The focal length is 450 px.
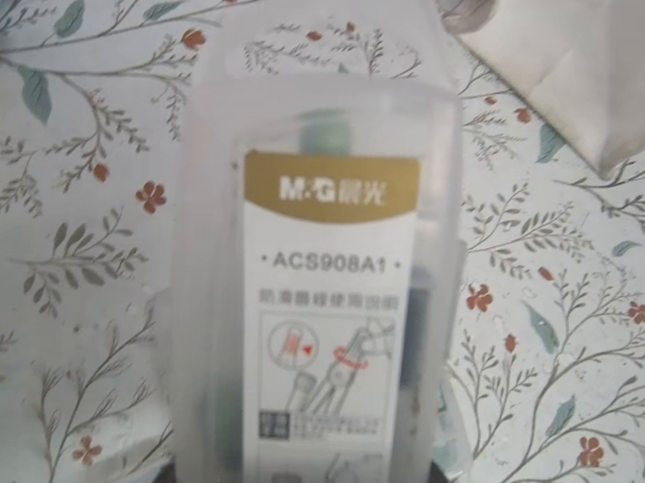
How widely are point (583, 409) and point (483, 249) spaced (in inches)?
3.84

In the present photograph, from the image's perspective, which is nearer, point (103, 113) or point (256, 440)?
point (256, 440)

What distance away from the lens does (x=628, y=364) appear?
26.4 cm

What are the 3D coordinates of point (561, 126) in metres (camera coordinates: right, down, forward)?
(0.158, -0.072, 0.300)

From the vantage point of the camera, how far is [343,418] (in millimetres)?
68

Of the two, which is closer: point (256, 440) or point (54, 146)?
point (256, 440)

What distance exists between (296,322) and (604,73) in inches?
11.21

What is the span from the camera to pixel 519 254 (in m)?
0.273

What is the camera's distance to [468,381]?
0.246 meters

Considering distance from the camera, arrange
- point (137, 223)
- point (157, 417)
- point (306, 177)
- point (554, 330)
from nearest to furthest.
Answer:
point (306, 177) < point (157, 417) < point (137, 223) < point (554, 330)

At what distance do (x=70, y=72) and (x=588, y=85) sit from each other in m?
0.313

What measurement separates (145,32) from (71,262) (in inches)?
5.56

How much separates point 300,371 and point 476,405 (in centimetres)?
20.7

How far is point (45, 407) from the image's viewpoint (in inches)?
8.22

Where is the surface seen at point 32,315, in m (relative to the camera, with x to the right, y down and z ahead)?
(-0.144, 0.034, 0.219)

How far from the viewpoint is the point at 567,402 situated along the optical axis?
0.827ft

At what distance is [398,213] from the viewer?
0.061m

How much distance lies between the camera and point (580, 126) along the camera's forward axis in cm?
29.5

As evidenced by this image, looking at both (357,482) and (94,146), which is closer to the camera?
(357,482)

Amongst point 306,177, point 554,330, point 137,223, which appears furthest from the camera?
point 554,330

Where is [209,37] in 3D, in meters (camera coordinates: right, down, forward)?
(-0.073, -0.122, 0.281)

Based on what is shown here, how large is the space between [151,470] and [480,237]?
0.212 m

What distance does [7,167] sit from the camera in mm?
237
